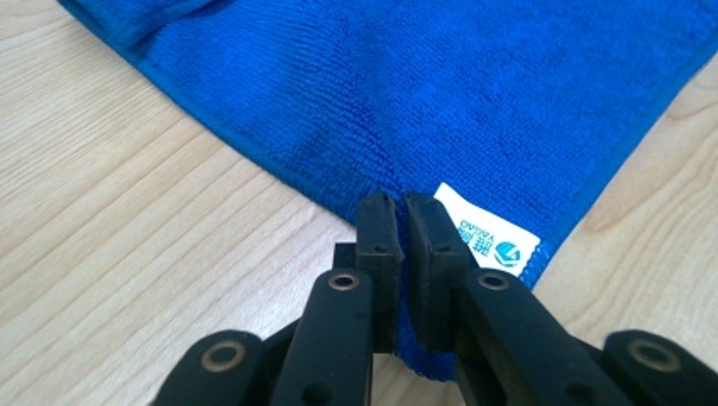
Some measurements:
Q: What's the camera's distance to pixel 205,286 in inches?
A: 4.5
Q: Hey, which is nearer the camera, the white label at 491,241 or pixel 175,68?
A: white label at 491,241
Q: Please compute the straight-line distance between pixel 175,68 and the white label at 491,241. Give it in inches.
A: 5.0
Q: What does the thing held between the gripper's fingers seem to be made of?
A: It looks like a soft, looped towelling fabric, perhaps microfibre.
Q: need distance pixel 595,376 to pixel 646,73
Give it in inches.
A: 4.9
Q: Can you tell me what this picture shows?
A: A black two-fingered gripper is pinching the corner of a blue cloth with a small white tag, on a light wood-grain surface.
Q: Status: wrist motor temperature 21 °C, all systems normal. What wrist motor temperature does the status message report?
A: 21 °C
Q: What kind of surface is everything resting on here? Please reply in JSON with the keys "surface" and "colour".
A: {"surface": "smooth wood-grain tabletop or similar flat surface", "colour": "light tan"}
